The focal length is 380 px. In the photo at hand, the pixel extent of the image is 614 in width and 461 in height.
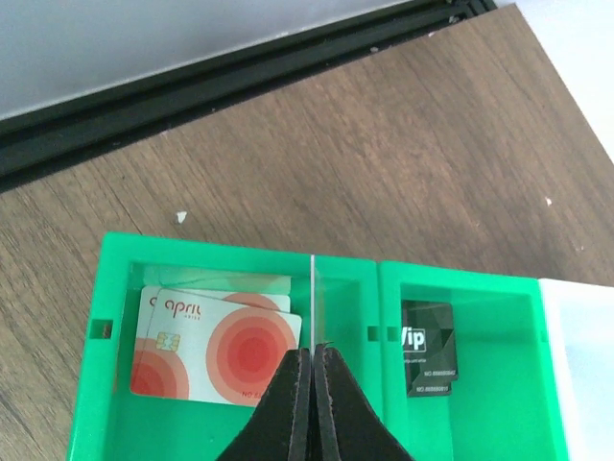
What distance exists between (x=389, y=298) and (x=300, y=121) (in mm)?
160

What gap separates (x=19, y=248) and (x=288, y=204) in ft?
0.503

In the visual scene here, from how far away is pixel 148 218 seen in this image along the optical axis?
0.719 feet

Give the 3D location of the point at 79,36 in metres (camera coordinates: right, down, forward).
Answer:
(-0.135, -0.114, 0.216)

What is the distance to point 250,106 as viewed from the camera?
266 mm

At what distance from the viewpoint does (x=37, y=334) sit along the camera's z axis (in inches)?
7.23

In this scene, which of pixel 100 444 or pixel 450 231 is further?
pixel 450 231

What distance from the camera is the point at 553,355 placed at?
22.0 cm

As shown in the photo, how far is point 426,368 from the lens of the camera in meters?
0.252

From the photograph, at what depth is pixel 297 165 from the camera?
0.272 metres

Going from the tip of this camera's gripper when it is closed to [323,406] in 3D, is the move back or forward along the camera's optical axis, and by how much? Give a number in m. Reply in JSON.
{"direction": "back", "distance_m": 0.031}

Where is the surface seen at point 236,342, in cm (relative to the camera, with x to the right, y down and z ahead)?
(-4.2, 6.2, 21.3)

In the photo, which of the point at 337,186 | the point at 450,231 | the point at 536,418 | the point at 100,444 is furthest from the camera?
the point at 450,231

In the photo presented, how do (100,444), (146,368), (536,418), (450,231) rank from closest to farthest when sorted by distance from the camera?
(100,444), (146,368), (536,418), (450,231)

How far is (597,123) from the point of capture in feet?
1.533

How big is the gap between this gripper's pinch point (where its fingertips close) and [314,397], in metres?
0.021

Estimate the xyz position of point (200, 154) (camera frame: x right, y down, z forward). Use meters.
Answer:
(-0.072, -0.052, 0.243)

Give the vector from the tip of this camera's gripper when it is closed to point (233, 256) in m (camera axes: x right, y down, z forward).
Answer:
(-0.033, -0.025, 0.061)

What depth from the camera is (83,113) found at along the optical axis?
24.5cm

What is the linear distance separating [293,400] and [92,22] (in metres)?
0.244

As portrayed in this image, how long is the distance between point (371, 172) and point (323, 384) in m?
0.246

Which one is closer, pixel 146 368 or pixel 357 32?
pixel 146 368

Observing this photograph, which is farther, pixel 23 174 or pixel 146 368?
pixel 23 174

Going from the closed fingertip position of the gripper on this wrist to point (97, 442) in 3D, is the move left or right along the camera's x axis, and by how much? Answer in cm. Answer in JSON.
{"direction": "left", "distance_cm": 7.0}

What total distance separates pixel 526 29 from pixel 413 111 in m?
0.261

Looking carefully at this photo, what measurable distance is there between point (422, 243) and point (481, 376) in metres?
0.105

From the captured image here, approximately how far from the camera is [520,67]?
0.436 meters
